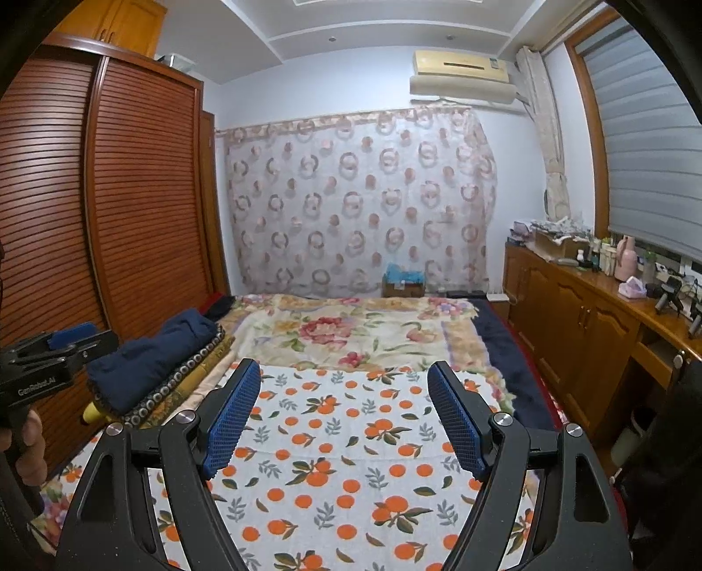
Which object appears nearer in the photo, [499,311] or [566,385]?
[566,385]

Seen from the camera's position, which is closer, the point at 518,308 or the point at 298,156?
the point at 518,308

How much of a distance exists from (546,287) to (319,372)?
159.2cm

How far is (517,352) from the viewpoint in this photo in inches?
35.75

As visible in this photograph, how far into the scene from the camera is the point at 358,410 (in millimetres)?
391

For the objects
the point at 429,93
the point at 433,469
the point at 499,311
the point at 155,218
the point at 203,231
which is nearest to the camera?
the point at 433,469

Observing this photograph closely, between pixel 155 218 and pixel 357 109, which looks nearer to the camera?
pixel 155 218

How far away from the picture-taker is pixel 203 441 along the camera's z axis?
6.6 cm

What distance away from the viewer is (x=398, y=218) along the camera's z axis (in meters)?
2.093

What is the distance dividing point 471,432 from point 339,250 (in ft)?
7.266

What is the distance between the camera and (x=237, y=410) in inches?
3.50

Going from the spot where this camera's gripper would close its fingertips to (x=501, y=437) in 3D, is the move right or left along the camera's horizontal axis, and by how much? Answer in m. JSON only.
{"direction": "right", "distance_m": 0.049}

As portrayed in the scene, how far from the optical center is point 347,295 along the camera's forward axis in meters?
2.354

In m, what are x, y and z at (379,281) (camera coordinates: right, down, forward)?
(0.298, -0.086, 2.274)

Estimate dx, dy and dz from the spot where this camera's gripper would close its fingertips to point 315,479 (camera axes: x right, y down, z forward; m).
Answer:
(-0.036, 0.192, 0.141)

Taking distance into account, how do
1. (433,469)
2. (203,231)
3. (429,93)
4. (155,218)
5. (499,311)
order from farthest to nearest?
(499,311) → (429,93) → (203,231) → (155,218) → (433,469)

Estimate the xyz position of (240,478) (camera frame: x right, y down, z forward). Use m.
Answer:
(-0.131, 0.236, 0.265)

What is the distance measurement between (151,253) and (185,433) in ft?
4.130

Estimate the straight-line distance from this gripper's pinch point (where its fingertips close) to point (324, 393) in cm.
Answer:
33.5

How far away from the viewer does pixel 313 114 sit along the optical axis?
1.915 meters

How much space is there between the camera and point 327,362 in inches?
39.60

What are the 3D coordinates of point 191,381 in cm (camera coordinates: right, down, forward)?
(-30.5, 17.9, 45.7)

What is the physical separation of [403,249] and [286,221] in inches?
40.25

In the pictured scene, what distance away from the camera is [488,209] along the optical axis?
1900 mm

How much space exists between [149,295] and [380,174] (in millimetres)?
1815

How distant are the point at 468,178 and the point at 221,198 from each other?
7.107 ft

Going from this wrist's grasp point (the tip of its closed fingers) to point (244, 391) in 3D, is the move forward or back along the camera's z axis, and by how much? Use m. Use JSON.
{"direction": "back", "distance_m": 0.032}
